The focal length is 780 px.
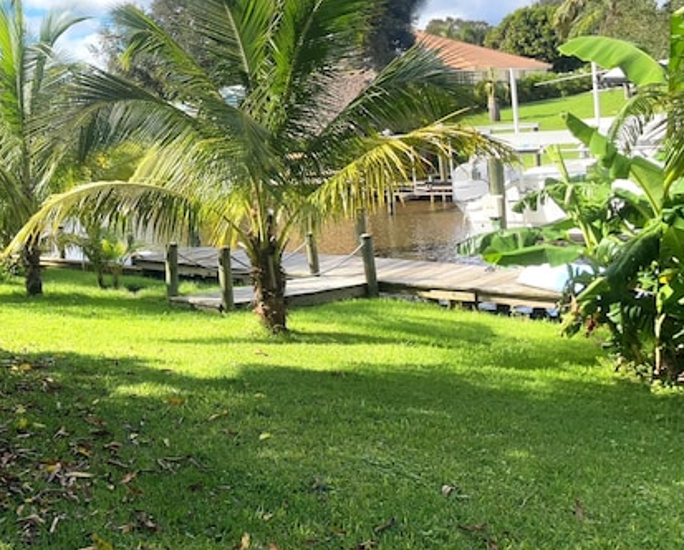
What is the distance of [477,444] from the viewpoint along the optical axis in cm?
536

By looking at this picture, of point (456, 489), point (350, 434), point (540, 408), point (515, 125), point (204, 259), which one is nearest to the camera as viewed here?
point (456, 489)

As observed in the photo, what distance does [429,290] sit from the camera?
1328 centimetres

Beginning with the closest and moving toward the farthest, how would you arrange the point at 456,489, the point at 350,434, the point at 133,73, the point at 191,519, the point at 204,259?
the point at 191,519 < the point at 456,489 < the point at 350,434 < the point at 204,259 < the point at 133,73

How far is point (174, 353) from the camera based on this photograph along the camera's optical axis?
7954 millimetres

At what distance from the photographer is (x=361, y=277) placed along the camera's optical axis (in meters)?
13.8

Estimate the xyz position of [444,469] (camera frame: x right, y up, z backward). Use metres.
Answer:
(0.60, -1.14, -4.74)

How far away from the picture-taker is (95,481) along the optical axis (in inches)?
159

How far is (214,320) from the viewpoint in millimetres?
10783

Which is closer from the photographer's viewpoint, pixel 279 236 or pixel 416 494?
pixel 416 494

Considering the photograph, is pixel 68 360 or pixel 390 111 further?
pixel 390 111

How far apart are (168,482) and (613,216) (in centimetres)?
532

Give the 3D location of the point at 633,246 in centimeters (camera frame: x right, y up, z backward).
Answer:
(247, 26, -684)

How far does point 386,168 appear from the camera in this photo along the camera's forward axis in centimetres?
809

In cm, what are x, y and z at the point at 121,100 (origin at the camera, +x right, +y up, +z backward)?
(-234, 185, -805)

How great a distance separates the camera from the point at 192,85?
330 inches

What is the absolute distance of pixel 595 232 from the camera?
7896mm

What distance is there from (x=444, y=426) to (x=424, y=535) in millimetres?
2070

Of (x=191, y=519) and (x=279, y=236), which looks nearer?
(x=191, y=519)

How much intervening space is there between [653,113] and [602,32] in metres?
31.3

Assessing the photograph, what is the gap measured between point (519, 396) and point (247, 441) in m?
2.97

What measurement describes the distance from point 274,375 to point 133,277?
10.7 meters

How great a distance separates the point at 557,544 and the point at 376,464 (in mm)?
1224
